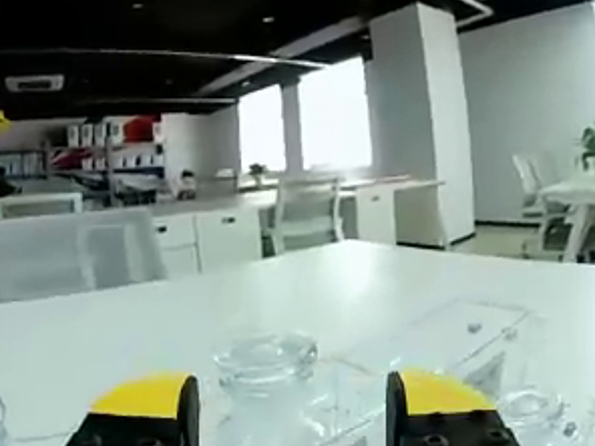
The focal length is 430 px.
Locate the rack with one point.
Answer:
(439, 332)

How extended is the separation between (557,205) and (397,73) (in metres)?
2.624

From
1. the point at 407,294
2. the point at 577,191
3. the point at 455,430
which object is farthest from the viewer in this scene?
the point at 577,191

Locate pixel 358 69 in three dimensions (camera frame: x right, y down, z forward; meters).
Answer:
(0.792, -1.945, 5.134)

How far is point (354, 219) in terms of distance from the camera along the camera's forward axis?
2957 millimetres

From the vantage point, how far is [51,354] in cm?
47.5

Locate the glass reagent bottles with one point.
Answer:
(270,384)

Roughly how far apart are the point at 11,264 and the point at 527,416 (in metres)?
0.878

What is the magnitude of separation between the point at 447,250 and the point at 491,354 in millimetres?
4038

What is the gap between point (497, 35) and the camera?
4500 millimetres

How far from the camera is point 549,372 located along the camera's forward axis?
35.2 cm

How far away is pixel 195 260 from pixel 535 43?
4461 millimetres

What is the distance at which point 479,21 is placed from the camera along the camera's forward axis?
4620mm

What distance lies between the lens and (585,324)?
429 mm

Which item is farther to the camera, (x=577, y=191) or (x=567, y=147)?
(x=567, y=147)

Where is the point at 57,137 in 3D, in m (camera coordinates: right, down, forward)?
(-3.328, -1.096, 5.125)

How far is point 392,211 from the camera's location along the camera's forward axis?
10.635 feet

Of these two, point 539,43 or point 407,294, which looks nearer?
point 407,294

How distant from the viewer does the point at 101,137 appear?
5.302m
